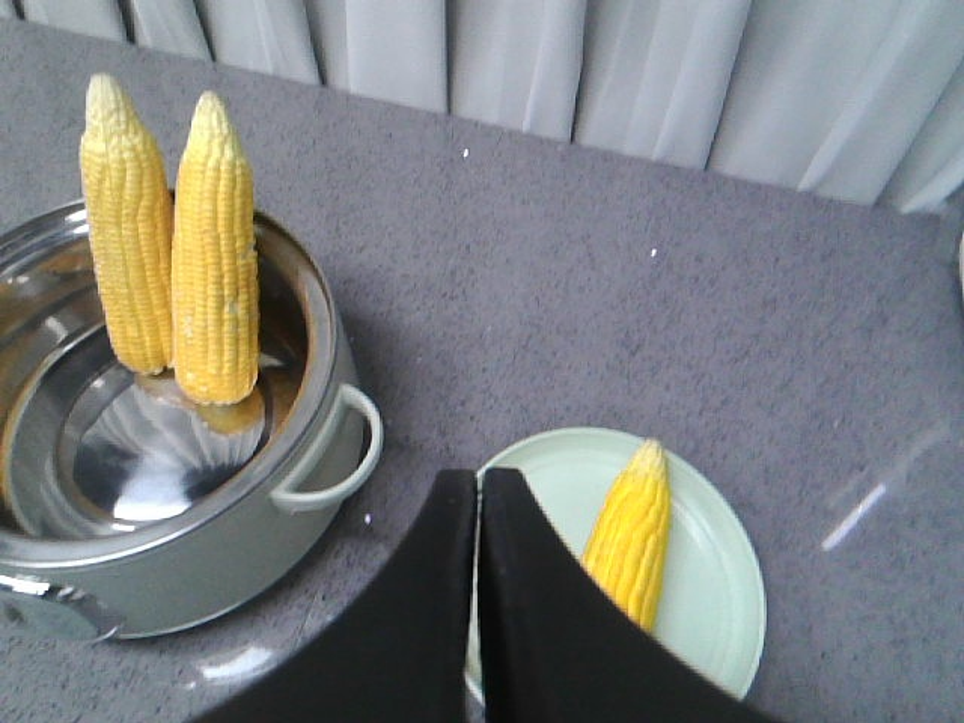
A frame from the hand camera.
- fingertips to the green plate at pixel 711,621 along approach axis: 9.6 inches
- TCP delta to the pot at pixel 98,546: 6.7 inches left; 5.6 inches down; 7.3 inches forward
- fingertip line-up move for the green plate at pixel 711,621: 5.5 inches right; 9.5 inches down
